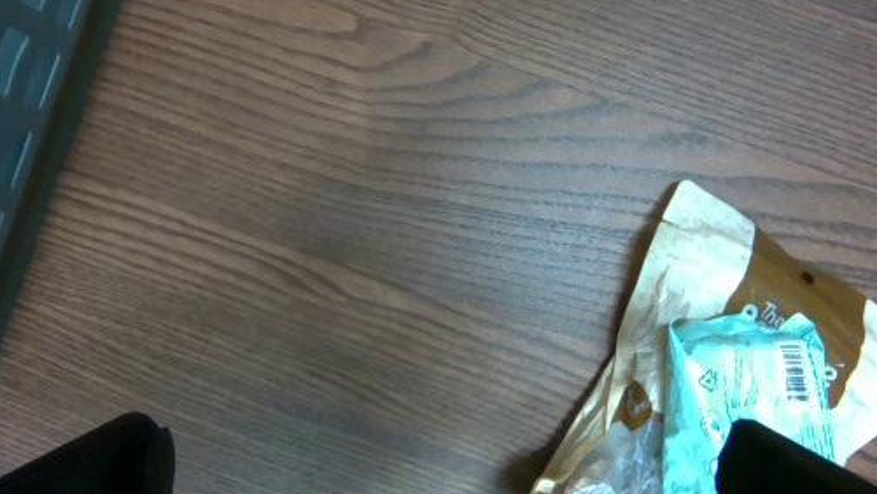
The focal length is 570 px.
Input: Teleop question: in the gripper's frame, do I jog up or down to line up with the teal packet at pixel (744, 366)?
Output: Down.
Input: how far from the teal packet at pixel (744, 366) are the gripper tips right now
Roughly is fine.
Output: 194 mm.
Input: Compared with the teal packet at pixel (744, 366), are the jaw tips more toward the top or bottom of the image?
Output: Bottom.
